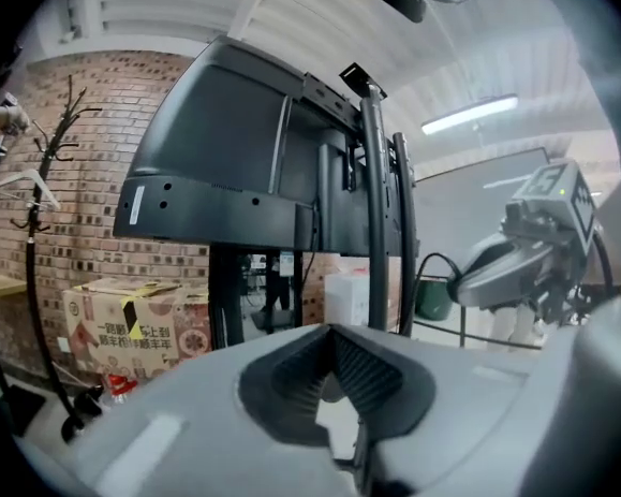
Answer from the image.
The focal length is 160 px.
**Question:** Tell me the distance from the camera to the point at <452, 341>.
**Answer:** 1265 mm

**Question:** How far back from the lens is the point at <338, 154>?
**Answer:** 417 mm

**Question:** I'd like the distance from the camera to the point at <335, 203>.
**Answer:** 390 mm

**Question:** Less than 600 mm from the camera: is that where the point at <251, 188> is? Answer yes or no.
**Answer:** yes

**Question:** depth of the point at <284, 320>
**Answer:** 628 mm

**Question:** Is the point at <327, 254> in front of the point at <407, 135>, as seen from the camera? Answer yes or no.
**Answer:** yes

**Question:** distance from the point at <284, 320> to the point at <327, 254>?
**Answer:** 750 mm

